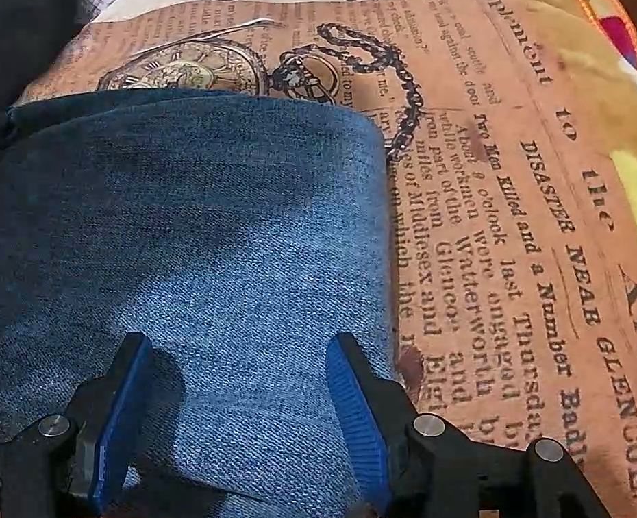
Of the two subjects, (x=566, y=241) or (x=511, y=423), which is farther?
(x=566, y=241)

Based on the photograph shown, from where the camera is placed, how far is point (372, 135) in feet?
0.604

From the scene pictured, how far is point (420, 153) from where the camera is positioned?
212mm

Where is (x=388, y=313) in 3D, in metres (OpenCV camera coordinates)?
(0.023, 0.018, 0.135)

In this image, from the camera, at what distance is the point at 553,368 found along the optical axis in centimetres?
13.0

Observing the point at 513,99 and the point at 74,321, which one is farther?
the point at 513,99

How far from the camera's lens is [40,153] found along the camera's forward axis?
0.160m

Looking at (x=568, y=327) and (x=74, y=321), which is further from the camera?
(x=568, y=327)

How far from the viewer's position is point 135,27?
310mm

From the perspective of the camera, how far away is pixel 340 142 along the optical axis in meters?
0.174

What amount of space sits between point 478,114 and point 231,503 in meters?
0.227

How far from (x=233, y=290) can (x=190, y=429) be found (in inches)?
1.84

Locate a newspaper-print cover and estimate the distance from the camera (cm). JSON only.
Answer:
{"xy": [521, 173], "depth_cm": 19.5}

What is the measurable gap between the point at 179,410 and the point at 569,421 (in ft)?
0.408

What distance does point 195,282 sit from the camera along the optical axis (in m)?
0.131

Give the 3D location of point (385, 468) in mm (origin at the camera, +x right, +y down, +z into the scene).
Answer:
(14, 39, 72)

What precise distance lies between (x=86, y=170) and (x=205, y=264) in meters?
0.075

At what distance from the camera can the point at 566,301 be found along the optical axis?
148 millimetres
